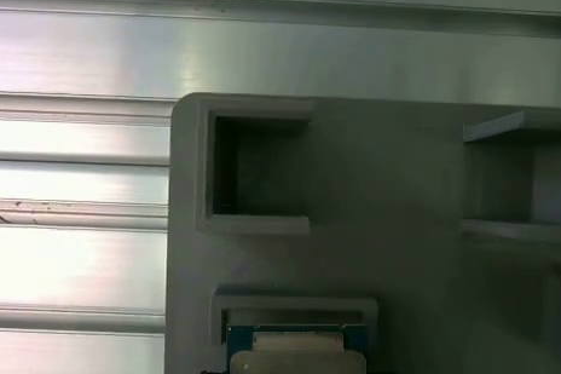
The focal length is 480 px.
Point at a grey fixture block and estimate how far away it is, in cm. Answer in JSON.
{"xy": [548, 172], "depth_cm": 16.6}
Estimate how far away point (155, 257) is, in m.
0.180
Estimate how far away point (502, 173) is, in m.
0.175
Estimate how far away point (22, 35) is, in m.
0.176
